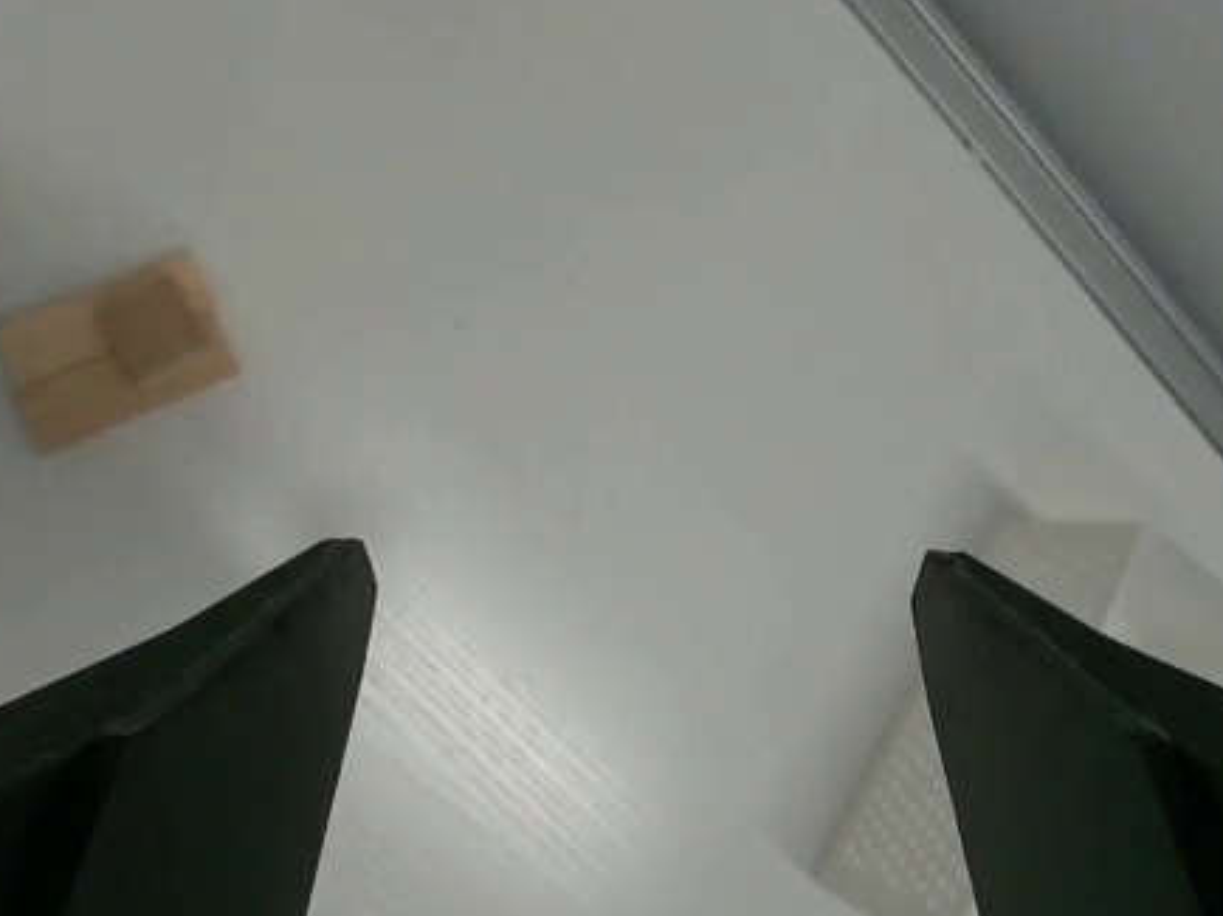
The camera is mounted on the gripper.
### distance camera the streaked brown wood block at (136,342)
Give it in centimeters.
39.0 centimeters.

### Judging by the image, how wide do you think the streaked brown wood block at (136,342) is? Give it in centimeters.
Maybe 4.9 centimeters.

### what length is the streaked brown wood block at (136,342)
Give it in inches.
Maybe 2.9 inches.

